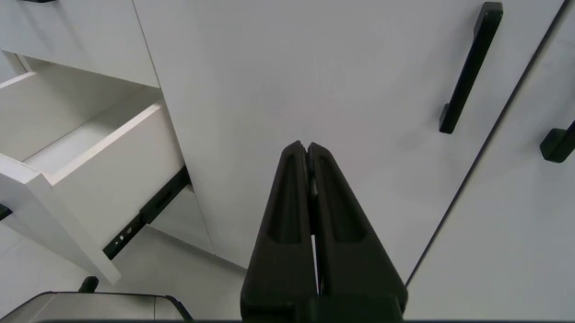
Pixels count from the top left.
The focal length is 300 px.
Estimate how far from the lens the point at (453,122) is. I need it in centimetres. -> 25cm, roughly.
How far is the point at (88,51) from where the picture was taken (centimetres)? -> Depth: 41cm.
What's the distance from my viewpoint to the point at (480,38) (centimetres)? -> Roughly 20cm from the viewpoint.
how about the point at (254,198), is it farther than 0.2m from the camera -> yes
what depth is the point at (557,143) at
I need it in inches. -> Around 9in.
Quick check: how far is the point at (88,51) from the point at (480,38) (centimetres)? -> roughly 46cm
